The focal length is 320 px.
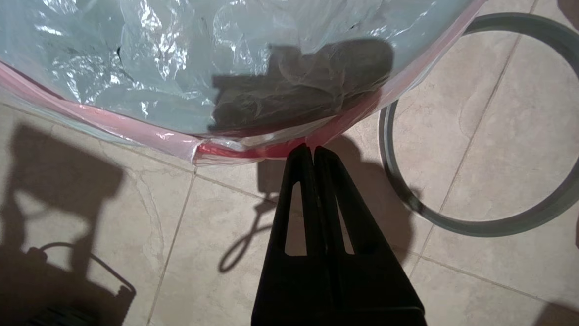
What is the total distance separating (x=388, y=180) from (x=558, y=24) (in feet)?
0.84

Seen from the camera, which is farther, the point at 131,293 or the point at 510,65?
the point at 131,293

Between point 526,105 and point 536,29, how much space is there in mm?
85

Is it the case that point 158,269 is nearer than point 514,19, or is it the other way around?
point 514,19

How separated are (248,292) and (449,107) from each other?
0.34 meters

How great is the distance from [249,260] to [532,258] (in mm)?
363

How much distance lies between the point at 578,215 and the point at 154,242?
0.54m

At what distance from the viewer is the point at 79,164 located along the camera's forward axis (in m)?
0.41

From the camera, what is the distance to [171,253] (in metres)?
0.42

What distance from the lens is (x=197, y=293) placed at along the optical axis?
0.42 metres

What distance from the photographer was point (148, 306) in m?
0.43

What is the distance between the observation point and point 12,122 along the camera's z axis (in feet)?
1.31

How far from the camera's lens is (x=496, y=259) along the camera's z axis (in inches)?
15.84

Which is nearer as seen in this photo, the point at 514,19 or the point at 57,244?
the point at 514,19

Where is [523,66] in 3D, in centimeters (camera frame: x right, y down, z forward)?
(27.2, -11.2, 36.9)

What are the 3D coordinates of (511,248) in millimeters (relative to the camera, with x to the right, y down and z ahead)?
(282, 109, 400)

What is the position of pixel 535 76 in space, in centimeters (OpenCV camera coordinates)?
(28.7, -10.1, 37.0)

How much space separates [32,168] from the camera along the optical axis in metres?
0.41

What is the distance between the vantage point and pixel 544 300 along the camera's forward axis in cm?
40.7

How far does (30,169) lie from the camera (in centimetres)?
40.8

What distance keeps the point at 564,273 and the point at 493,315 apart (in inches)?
4.05
